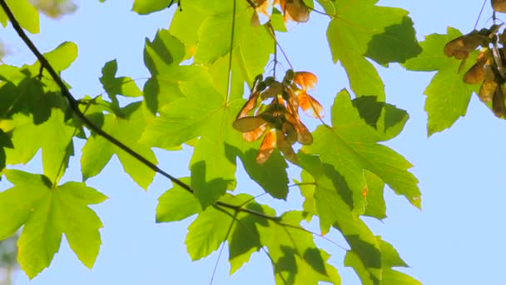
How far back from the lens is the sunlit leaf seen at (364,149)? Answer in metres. 0.80 m.
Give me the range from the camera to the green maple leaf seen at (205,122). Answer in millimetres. 814 mm.
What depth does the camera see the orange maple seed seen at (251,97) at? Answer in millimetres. 748 mm.
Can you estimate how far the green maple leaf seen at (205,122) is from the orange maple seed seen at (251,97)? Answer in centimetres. 8 cm.
